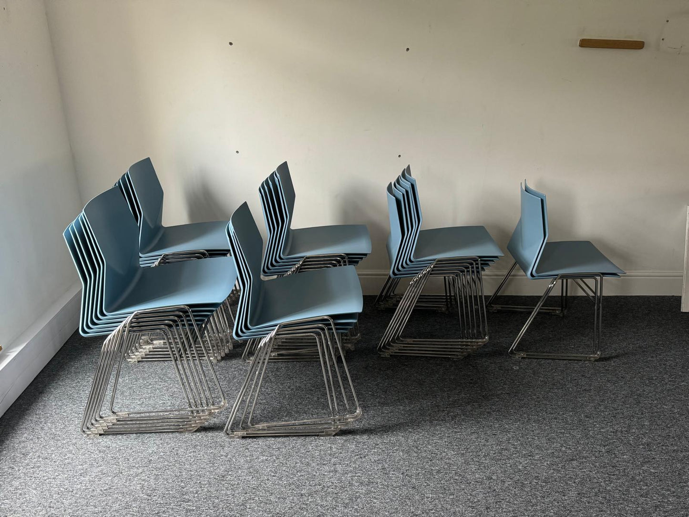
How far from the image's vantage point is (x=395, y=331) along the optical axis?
361cm

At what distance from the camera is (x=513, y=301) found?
4.28m

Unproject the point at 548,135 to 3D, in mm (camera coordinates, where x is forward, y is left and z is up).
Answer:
(3994, -1410, 854)

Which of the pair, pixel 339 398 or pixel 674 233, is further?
pixel 674 233

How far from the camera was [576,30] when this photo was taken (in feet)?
12.3

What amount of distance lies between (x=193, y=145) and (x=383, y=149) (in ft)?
4.44

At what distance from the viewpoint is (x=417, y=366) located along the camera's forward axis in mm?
3432

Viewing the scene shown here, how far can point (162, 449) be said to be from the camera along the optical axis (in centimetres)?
278

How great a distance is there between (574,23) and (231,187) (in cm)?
257

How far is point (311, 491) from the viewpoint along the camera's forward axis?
250 centimetres

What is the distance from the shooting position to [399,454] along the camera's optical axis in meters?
2.70

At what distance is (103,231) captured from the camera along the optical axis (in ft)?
9.29

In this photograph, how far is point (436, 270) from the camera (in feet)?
11.7

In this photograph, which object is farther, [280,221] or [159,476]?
[280,221]

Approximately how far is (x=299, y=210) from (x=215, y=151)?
731 millimetres

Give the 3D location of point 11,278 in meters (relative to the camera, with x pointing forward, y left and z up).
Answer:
(3.40, 1.97, -0.12)

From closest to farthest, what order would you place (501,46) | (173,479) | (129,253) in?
(173,479)
(129,253)
(501,46)

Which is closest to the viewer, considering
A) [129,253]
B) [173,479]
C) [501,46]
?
[173,479]

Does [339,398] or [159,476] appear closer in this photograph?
[159,476]

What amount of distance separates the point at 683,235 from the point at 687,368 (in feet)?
4.13

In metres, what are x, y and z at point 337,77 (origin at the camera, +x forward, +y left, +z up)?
(3.92, 0.05, 1.23)

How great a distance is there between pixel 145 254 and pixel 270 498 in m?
1.79

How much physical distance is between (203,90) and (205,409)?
2194 mm
